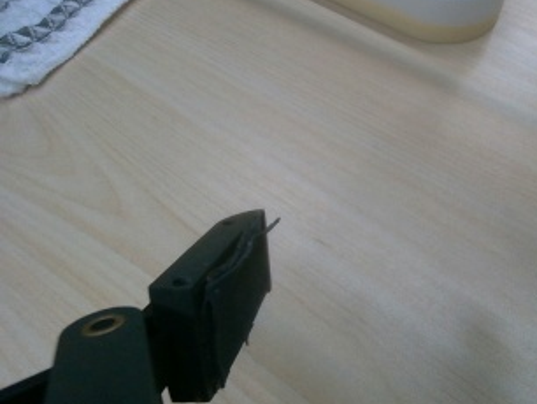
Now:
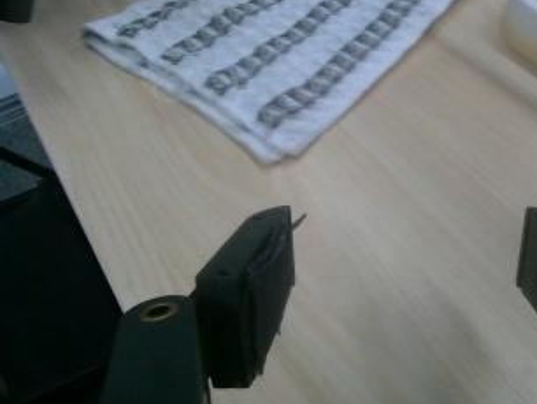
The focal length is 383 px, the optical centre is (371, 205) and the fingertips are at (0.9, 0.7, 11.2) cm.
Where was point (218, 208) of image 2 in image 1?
out of view
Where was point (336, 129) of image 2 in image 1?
[78, 57]
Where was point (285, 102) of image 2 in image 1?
[15, 39]
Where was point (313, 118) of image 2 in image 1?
[49, 50]
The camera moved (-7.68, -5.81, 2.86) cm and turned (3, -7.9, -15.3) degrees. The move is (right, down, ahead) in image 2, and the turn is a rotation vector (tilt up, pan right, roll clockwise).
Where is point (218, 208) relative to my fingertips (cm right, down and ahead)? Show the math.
Same point in image 1: out of view, so can't triangulate
Estimated depth ≈ 15.1 cm
Right of the camera = (x - centre x) * depth / focal length = (218 - 371) * 15.1 / 383 = -6.0 cm
Down from the camera = (y - centre y) * depth / focal length = (208 - 205) * 15.1 / 383 = 0.1 cm
Offset = (right, down, depth) - fingertips = (-6.0, 0.1, 15.1) - (0.9, 0.7, 11.2) = (-6.9, -0.6, 3.9) cm
Would the fingertips close on that exact spot? no
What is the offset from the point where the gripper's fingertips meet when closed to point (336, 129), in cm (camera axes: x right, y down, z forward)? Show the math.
Same point in image 1: (78, 57)
Lens distortion: small
With the camera's turn undone = (78, 57) rotated by (-3, 7.9, 15.3) degrees = (199, 32)
Parallax in x = 199 - 336 = -137 px
Pixels from centre = 199 - 371 = -172 px
Depth = (focal length * move right - pixels from centre * move ahead) / parallax = (383 * (-7.68) - (-172) * 2.86) / (-137) = (-2941.44 - (-491.92)) / (-137) = -2449.52 / (-137) = 17.9 cm
Right of the camera = (x - centre x) * depth / focal length = (336 - 371) * 17.9 / 383 = -1.6 cm
Down from the camera = (y - centre y) * depth / focal length = (129 - 205) * 17.9 / 383 = -3.6 cm
Offset = (right, down, depth) - fingertips = (-1.6, -3.6, 17.9) - (0.9, 0.7, 11.2) = (-2.5, -4.3, 6.7) cm
Would the fingertips close on that exact spot? no
